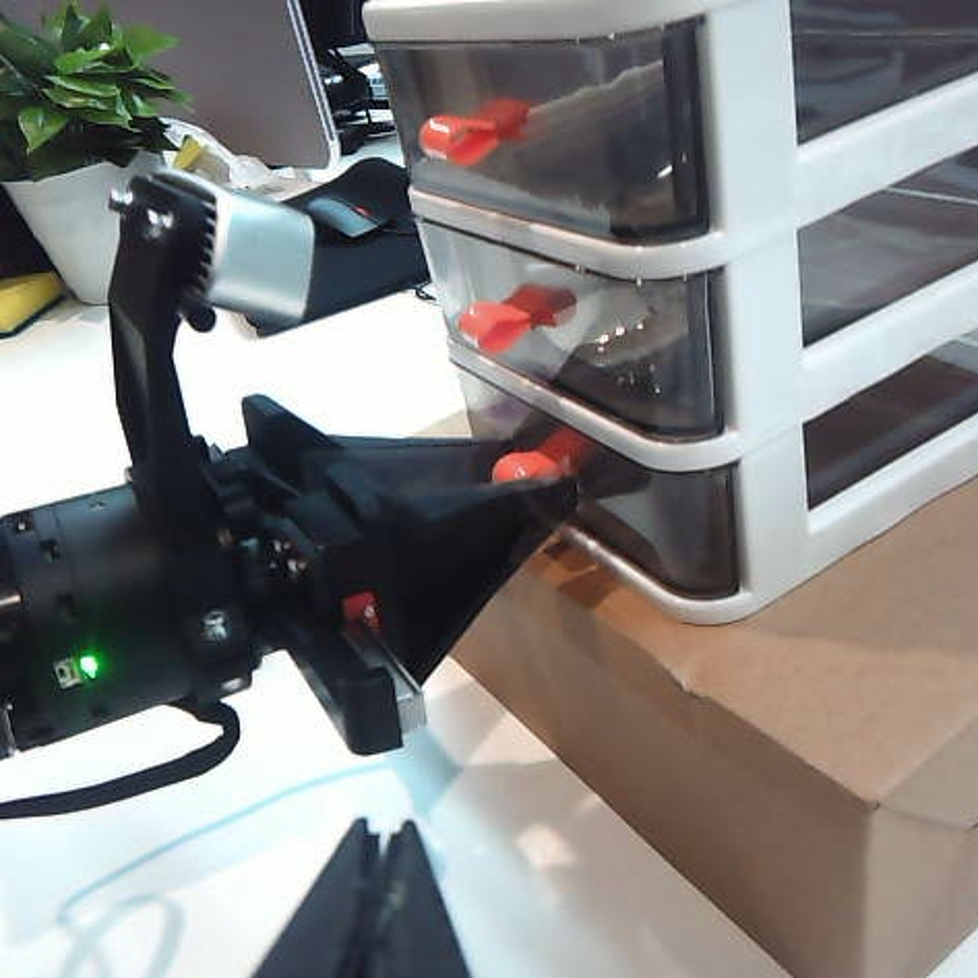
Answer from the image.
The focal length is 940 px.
Prompt: From the tips of the fingers, how far is it to the drawer located at (650, 352)?
Options: 0.224 metres | 0.459 metres | 0.157 metres | 0.321 metres
Response: 0.157 metres

